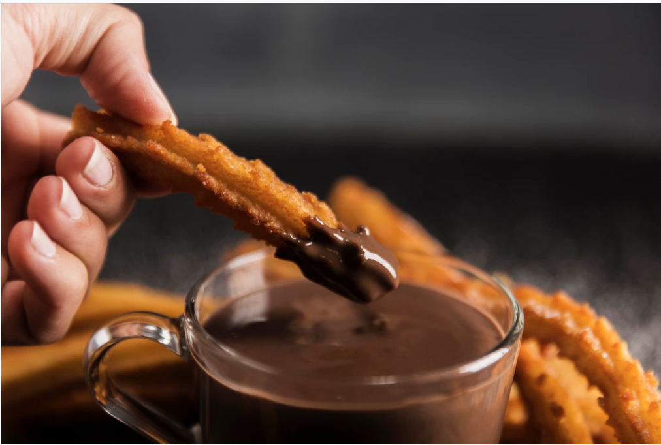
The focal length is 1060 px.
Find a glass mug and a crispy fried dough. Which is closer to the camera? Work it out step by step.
Glass mug: pixel (329, 400), depth ≈ 23.9 cm
Crispy fried dough: pixel (206, 175), depth ≈ 26.3 cm
Comparison: 23.9 < 26.3
Closer: glass mug
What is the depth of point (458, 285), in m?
0.30
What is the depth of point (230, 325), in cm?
27.8
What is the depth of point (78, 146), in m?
0.27
